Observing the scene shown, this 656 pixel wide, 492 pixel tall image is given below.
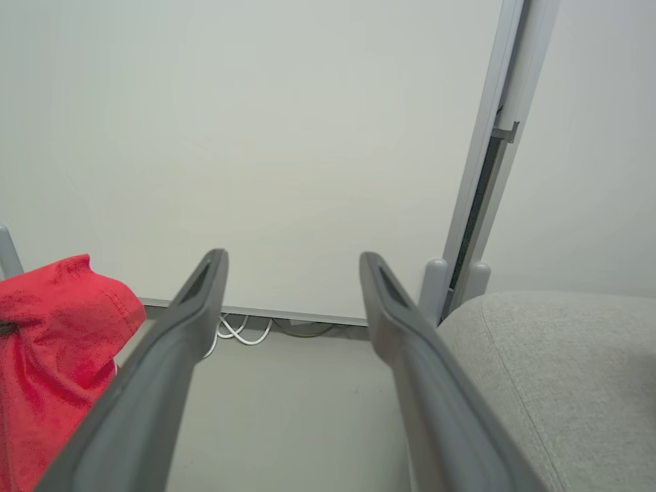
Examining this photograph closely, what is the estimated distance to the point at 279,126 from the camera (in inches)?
22.09

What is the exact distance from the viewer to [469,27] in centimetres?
49.3

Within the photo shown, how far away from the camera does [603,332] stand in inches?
12.64

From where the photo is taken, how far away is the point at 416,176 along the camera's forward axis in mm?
598

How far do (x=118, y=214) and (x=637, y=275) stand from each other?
3.362ft

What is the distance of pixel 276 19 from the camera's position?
0.491m

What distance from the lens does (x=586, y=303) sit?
1.245 feet

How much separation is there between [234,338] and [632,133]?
832mm

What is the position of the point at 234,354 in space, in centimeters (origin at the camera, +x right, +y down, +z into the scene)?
(-20.9, 24.1, 71.8)

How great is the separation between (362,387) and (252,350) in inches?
9.89

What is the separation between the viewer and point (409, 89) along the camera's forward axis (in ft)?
1.751

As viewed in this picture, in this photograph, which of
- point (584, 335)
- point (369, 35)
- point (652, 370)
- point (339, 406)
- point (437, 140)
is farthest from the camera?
point (339, 406)

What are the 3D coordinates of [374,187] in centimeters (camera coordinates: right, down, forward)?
(8.1, -10.4, 60.8)

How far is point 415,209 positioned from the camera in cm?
62.6

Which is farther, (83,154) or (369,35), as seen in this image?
(83,154)

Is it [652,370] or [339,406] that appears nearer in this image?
[652,370]

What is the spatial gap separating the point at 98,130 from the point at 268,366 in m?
0.570

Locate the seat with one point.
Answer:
(544, 356)
